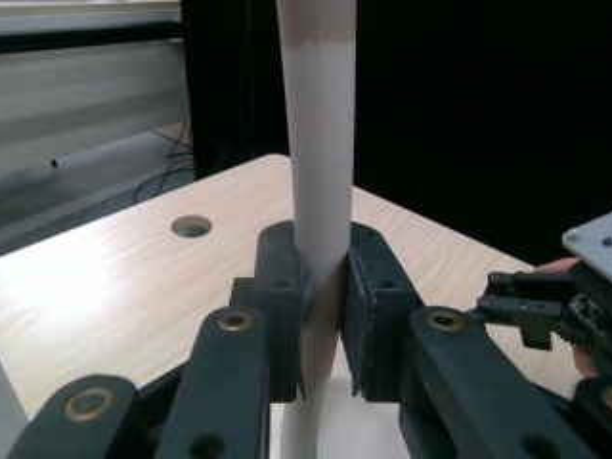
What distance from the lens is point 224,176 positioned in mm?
609

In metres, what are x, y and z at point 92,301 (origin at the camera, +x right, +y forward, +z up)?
(-0.201, 0.377, -0.068)

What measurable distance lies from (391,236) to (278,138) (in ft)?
3.086

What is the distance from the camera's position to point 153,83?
158.3cm

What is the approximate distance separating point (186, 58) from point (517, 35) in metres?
0.893

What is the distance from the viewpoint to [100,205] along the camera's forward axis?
5.224 ft

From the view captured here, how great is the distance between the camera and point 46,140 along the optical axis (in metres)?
1.323

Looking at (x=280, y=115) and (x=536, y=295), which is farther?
(x=280, y=115)

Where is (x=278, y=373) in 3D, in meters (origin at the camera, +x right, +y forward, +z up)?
(-0.005, 0.078, -0.027)

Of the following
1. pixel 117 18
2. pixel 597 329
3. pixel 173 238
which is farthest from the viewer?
pixel 117 18

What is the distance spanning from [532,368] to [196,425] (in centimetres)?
41.3

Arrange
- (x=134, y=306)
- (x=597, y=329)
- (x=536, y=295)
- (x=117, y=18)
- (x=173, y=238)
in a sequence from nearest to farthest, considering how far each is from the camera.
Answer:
(x=597, y=329) < (x=536, y=295) < (x=134, y=306) < (x=173, y=238) < (x=117, y=18)

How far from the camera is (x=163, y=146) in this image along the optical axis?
207.0 cm

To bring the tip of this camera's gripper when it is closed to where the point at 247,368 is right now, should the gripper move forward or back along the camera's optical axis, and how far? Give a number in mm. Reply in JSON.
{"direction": "back", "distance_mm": 55}

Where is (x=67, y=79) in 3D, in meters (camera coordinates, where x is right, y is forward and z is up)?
(-0.778, 1.297, 0.491)

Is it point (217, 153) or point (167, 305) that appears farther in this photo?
point (217, 153)

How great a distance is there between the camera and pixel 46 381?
0.305 meters

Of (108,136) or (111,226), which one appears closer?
(111,226)

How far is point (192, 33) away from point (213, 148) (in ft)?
1.244

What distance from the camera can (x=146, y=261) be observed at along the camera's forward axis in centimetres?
43.4

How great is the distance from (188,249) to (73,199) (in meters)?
1.376

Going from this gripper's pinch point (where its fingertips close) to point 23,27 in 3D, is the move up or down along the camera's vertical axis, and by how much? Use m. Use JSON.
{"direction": "up", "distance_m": 0.521}

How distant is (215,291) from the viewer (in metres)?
0.410

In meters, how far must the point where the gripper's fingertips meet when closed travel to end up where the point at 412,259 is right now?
0.404

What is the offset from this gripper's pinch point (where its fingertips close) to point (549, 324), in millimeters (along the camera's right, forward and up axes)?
(150, 155, -52)

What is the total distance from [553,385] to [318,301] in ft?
1.220

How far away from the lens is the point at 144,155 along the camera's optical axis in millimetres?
1965
